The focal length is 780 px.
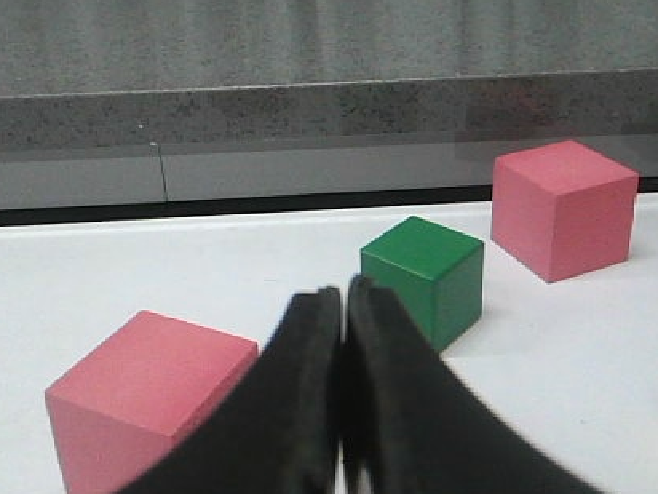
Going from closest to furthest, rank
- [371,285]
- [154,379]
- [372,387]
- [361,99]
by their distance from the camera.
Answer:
1. [372,387]
2. [371,285]
3. [154,379]
4. [361,99]

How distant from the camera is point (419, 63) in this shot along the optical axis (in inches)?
21.41

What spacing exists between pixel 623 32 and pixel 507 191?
0.20 metres

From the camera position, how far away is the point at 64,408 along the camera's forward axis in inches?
12.40

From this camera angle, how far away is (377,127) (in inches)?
20.80

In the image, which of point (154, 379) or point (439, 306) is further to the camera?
point (439, 306)

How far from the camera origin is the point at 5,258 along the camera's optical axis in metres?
0.53

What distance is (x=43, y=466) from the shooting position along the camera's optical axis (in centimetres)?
36.7

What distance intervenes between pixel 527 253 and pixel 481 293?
63mm

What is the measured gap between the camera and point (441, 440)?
0.254 ft

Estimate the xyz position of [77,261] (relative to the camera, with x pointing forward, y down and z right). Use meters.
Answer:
(0.520, 0.009, -0.164)

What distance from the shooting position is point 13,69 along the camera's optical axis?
567 mm

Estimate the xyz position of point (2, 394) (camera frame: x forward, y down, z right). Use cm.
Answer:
(41.0, 7.3, -16.4)

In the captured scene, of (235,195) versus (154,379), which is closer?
(154,379)

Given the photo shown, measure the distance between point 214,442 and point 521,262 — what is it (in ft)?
1.41

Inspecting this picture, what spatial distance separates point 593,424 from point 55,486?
240 millimetres

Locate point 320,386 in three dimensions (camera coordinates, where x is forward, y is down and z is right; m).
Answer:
(0.093, 0.016, -0.001)

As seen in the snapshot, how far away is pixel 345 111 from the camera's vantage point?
0.52 meters

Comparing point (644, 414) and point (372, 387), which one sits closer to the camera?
point (372, 387)

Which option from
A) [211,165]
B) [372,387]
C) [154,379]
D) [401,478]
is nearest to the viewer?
[401,478]

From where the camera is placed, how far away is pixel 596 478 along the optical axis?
344 mm

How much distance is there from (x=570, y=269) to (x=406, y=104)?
0.15m

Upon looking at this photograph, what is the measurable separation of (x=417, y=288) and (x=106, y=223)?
0.27 metres
